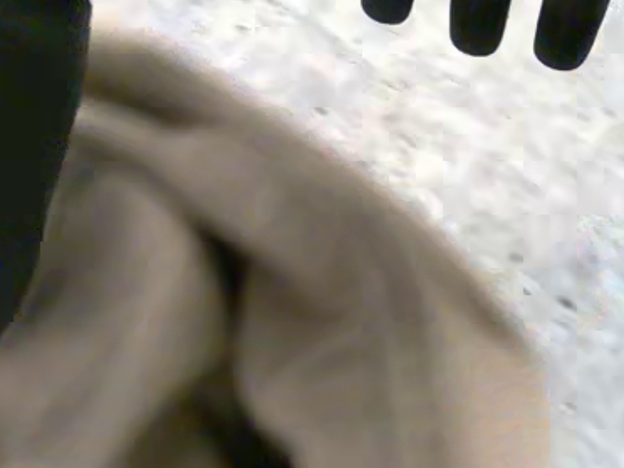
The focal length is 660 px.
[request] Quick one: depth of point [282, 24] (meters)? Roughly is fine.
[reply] 0.57
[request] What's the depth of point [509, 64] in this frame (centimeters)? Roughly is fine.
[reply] 55
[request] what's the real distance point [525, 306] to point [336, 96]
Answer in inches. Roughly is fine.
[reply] 9
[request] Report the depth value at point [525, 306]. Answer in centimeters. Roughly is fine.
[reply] 51
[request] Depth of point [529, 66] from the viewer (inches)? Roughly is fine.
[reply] 21
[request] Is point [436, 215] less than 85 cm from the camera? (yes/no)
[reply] Yes.
